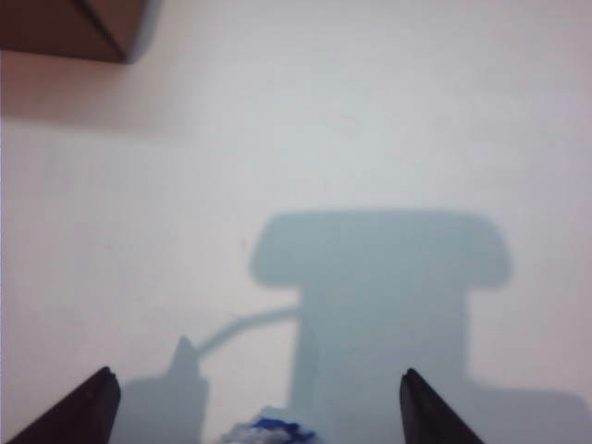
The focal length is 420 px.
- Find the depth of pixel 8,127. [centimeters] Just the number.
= 16.6
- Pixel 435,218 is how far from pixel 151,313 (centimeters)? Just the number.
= 10.3
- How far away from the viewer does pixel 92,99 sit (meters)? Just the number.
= 0.165
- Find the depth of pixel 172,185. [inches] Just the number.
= 6.1
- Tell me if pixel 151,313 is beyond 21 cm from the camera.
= No
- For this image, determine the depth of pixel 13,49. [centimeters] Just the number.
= 17.1
